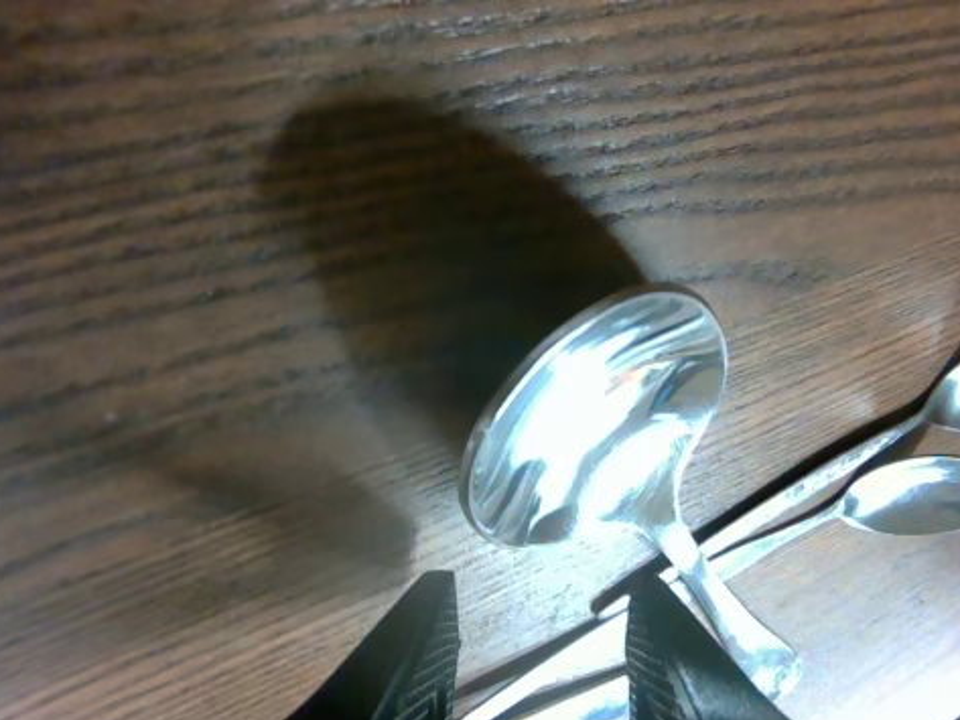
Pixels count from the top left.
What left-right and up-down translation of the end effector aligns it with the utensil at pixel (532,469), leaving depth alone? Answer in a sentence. Shift it 0.0 cm left and 2.0 cm up.
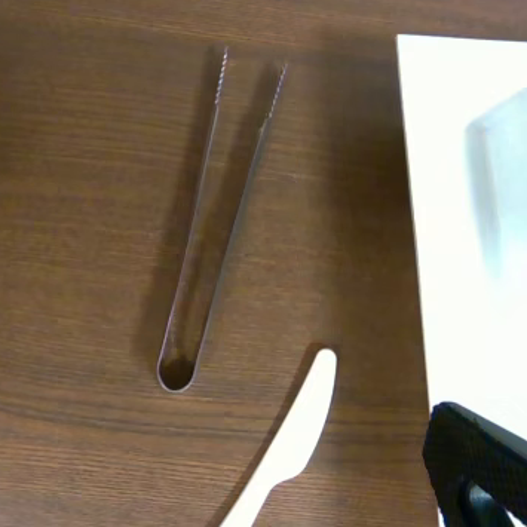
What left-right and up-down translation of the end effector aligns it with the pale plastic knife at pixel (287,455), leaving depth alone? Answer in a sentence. Shift it 4.9 cm right and 14.6 cm down.
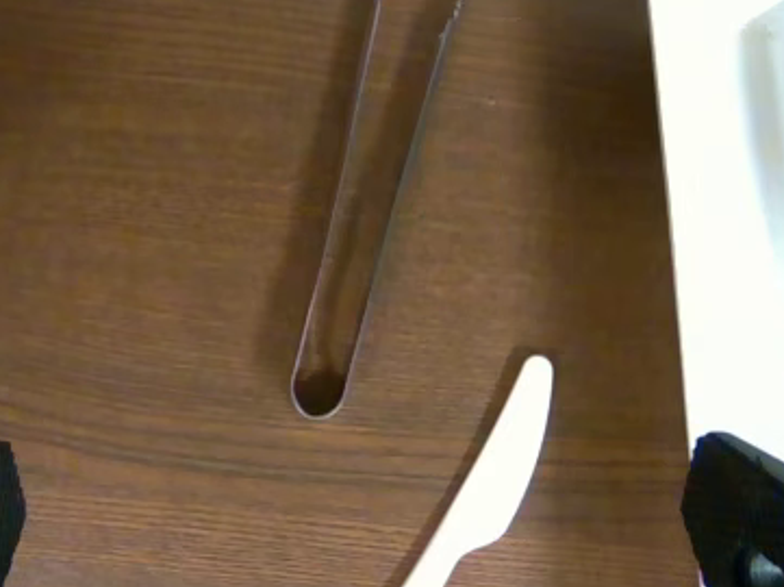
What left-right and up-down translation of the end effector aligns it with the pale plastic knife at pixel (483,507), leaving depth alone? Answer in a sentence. Shift it 4.9 cm right and 14.7 cm down.
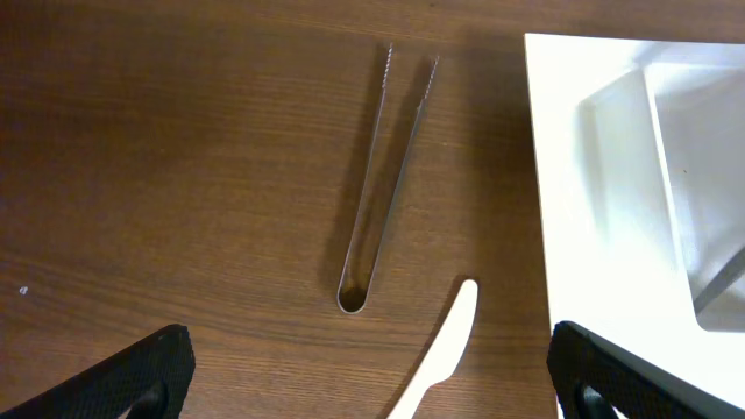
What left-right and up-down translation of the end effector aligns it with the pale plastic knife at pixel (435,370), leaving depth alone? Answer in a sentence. Shift it 4.5 cm right and 15.2 cm down.
